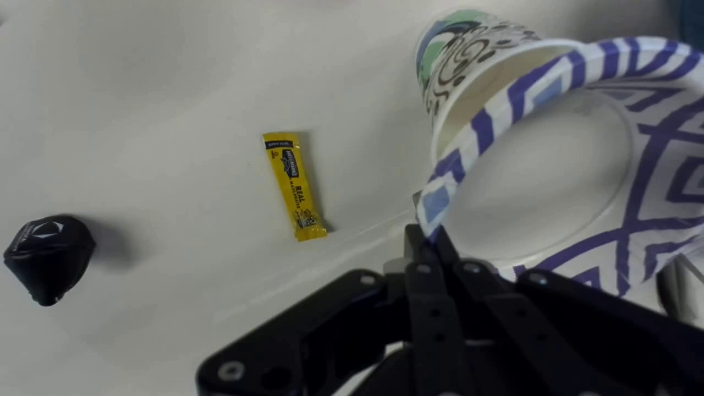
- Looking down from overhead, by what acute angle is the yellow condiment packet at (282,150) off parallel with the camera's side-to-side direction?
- 79 degrees.
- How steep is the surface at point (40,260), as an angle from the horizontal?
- 28 degrees.
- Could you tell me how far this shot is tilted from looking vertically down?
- 39 degrees.
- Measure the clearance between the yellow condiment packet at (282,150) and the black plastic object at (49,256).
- 0.162 m.
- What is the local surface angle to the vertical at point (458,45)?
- 9 degrees.
